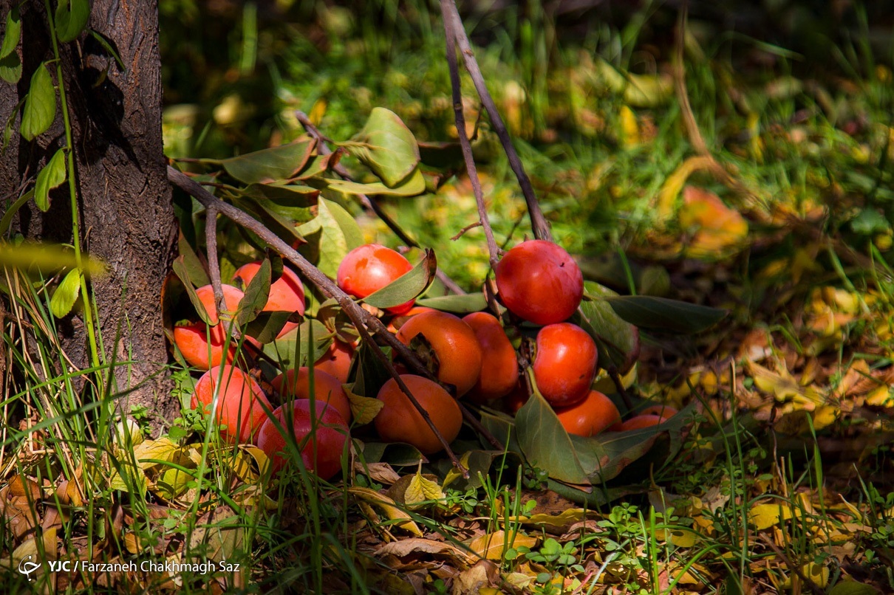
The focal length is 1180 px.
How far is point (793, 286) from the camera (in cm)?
127.0
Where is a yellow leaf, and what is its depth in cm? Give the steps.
Location: (387, 508)
Edge pixels: (353, 486), (421, 532)
Apparent span = √((421 - 353)² + (532 - 486)²) = 82 px
Actual span ≈ 5.9 cm
Depth = focal length × actual span / apparent span = 1180 × 5.9 / 82 = 84.9 cm
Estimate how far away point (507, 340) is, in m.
0.946
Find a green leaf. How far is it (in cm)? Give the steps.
Location: (665, 314)
Edge pixels: (603, 298), (722, 319)
Apparent span = √((722 - 603)² + (319 - 298)²) = 121 px
Actual span ≈ 9.8 cm
Depth = focal length × actual span / apparent span = 1180 × 9.8 / 121 = 95.6 cm
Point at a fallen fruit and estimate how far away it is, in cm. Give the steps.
Location: (493, 358)
Edge pixels: (485, 311), (498, 398)
Apparent span = √((498 - 485)² + (398 - 311)²) = 88 px
Actual span ≈ 6.9 cm
Depth = focal length × actual span / apparent span = 1180 × 6.9 / 88 = 92.5 cm
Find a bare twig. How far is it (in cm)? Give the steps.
Location: (326, 289)
Edge pixels: (168, 168), (466, 471)
Apparent span = √((466 - 168)² + (471 - 168)²) = 425 px
Actual span ≈ 32.4 cm
Depth = focal length × actual span / apparent span = 1180 × 32.4 / 425 = 90.0 cm
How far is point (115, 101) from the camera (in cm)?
87.5
